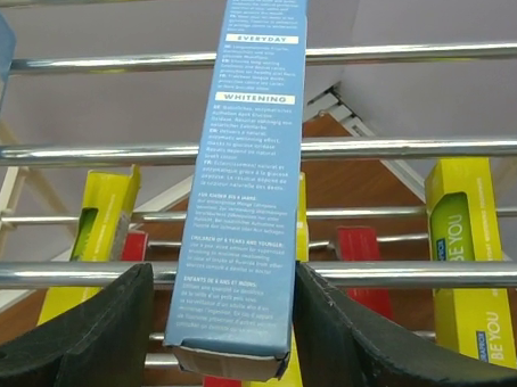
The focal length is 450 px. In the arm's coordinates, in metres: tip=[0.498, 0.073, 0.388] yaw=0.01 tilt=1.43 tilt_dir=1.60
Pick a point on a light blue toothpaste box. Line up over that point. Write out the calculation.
Light blue toothpaste box: at (229, 321)
Where the gripper would land: (220, 273)
Error right in the picture: about 0.006 m
Error up in the picture: about -0.023 m
Picture right, in the arm's axes = (cos(yaw), sin(yaw)) = (cos(0.01), sin(0.01)) = (1.000, 0.010)
Picture up, in the arm's axes = (-sin(yaw), cos(yaw)) = (-0.010, 1.000)
Move = error right * picture right + error up * picture up = 0.006 * (1.000, 0.010) + (-0.023) * (-0.010, 1.000) = (0.006, -0.023) m
Target = tip + move = (0.498, 0.073) + (0.006, -0.023) = (0.504, 0.050) m
Length of the move = sqrt(0.006^2 + (-0.023)^2) = 0.024 m
Lined up to begin with (within 0.02 m)? 0.024 >= 0.02, so no
